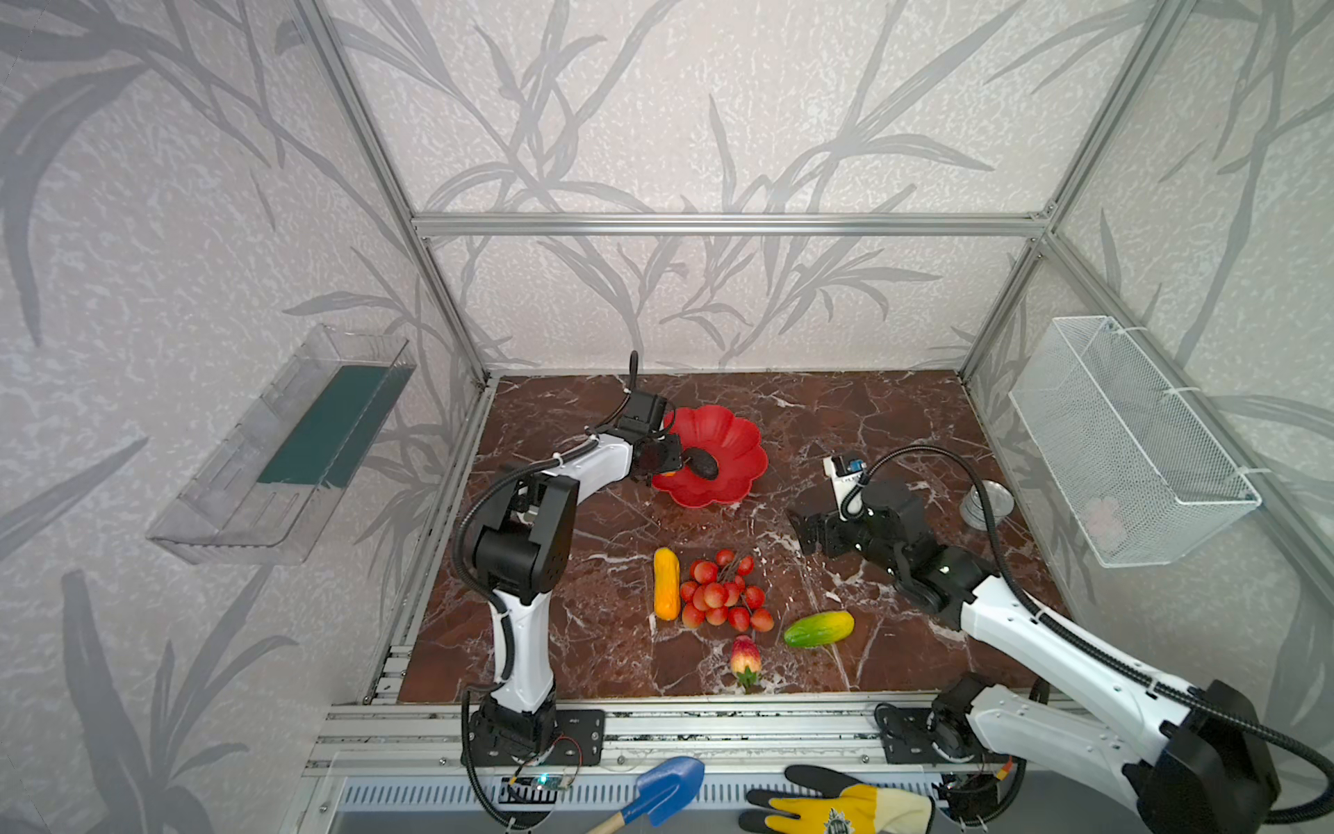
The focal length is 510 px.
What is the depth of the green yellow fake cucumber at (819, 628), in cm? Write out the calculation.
Endpoints: (784, 635), (854, 621)
Actual span ≈ 11.9 cm
Apparent span = √((854 - 784)² + (635 - 621)²) = 71 px
Distance from the camera = focal length · actual span / apparent span = 510 · 11.9 / 71 = 85.5 cm
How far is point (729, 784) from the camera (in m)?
0.72
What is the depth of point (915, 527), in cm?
60.2
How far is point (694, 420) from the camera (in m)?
1.10
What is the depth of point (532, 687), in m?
0.63
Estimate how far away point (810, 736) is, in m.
0.77
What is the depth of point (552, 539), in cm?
53.7
